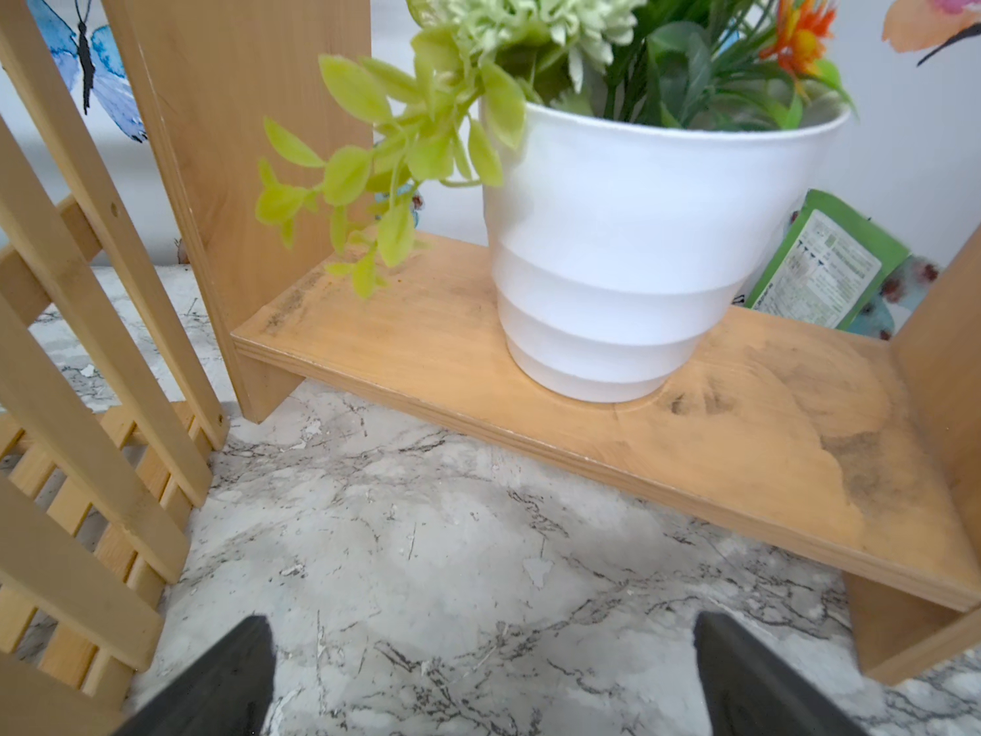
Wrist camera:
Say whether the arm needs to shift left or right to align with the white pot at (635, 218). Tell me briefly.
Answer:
Right, as far as I can tell.
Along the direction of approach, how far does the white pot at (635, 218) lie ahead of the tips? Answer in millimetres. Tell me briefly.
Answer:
82 mm along the approach axis.
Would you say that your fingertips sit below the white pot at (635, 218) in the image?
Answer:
Yes.
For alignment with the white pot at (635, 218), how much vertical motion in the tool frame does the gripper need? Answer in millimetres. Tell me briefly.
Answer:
Approximately 72 mm up.
